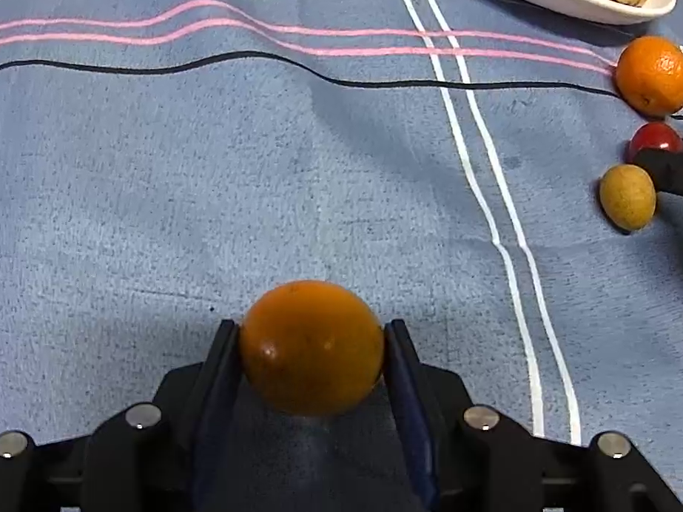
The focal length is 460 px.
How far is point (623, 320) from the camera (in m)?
0.143
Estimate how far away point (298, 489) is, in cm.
11.3
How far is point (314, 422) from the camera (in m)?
0.123
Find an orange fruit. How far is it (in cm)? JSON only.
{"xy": [312, 347], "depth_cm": 10.2}
